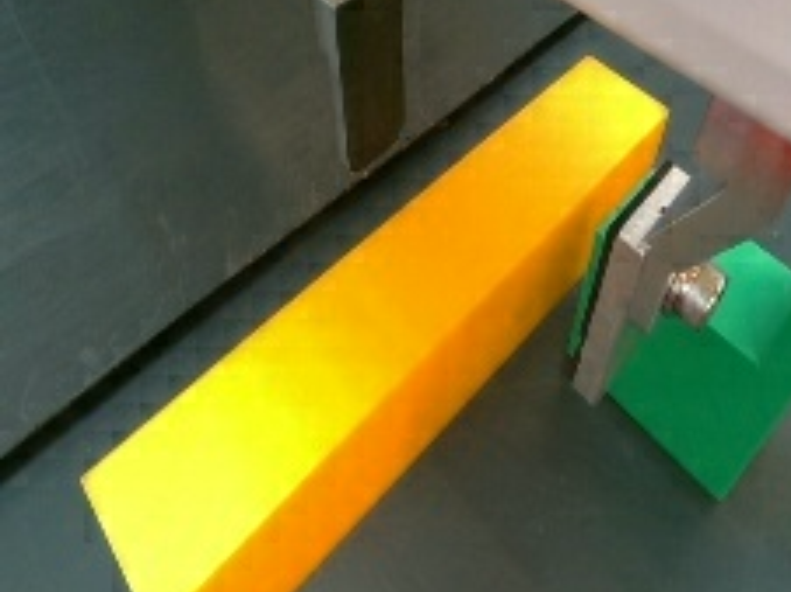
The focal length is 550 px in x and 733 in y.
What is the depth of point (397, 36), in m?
0.138
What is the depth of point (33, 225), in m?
0.164
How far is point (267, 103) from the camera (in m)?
0.199
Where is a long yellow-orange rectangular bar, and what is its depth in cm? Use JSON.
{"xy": [225, 502], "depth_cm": 12.6}
